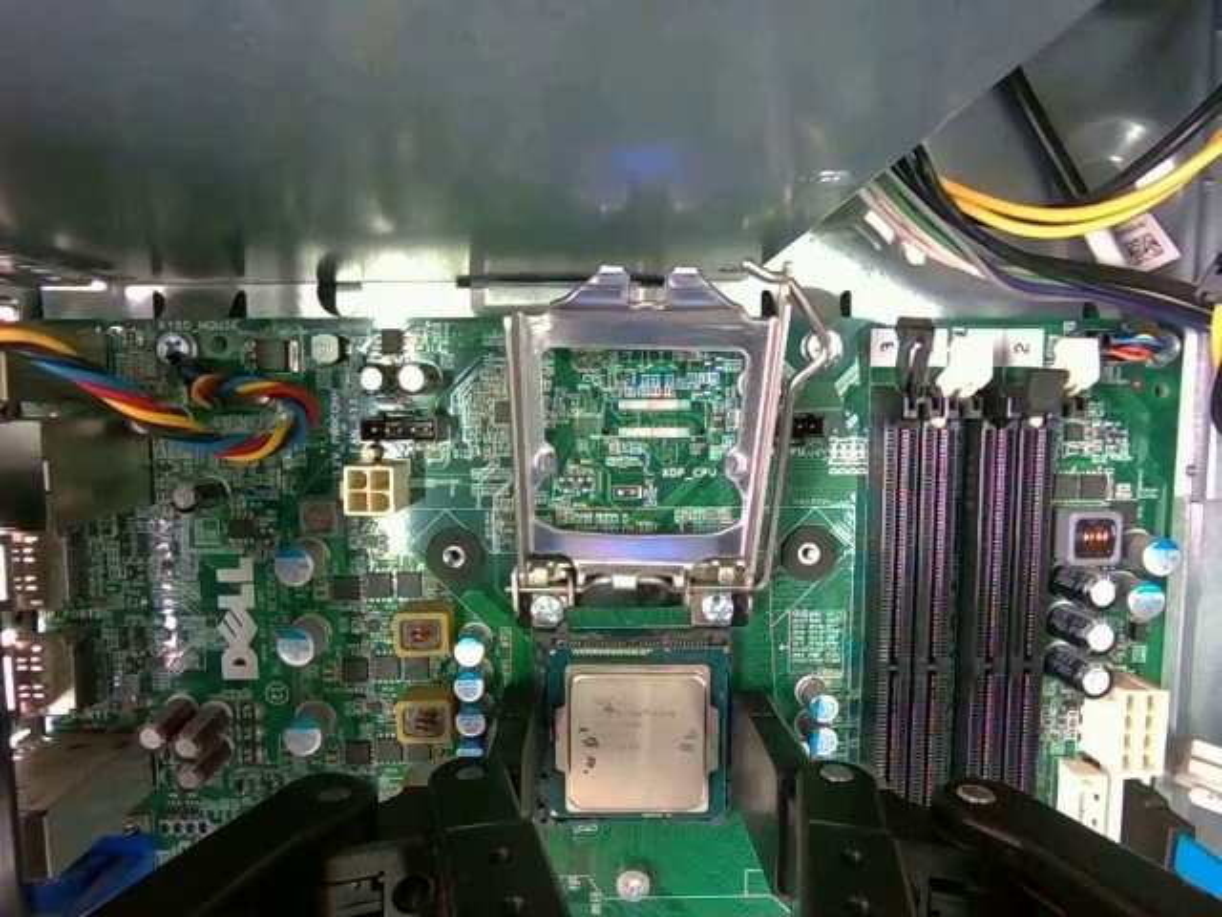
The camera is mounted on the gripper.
**Within the frame, could more equal-width items be lined up side by side to the left of the white connector than to its right?**
no

**If the white connector were pushed a little toward the right edge of the frame, would it get farther from the centre?**
no

